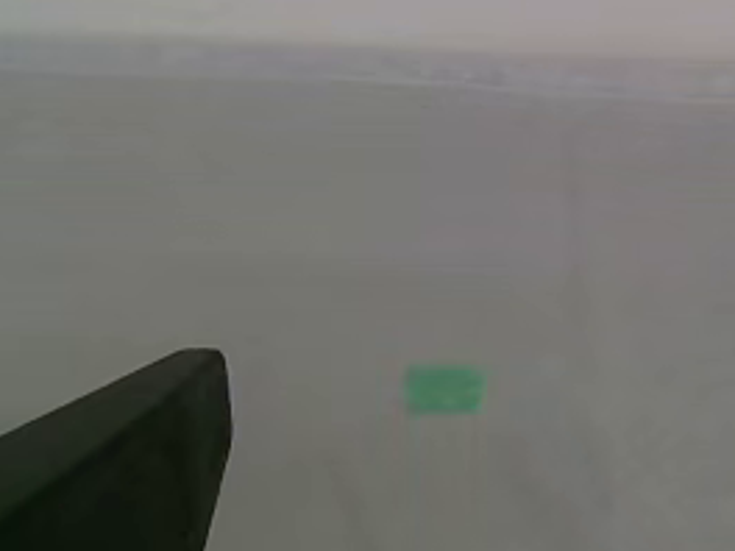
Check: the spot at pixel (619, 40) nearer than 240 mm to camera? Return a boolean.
False
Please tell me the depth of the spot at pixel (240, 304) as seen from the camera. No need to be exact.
437 mm.
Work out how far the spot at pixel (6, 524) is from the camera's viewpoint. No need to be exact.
74 mm.
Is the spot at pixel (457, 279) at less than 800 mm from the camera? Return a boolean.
True
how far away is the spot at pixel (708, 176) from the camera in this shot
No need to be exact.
481 mm.
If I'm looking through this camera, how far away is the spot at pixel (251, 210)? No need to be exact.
473 mm.
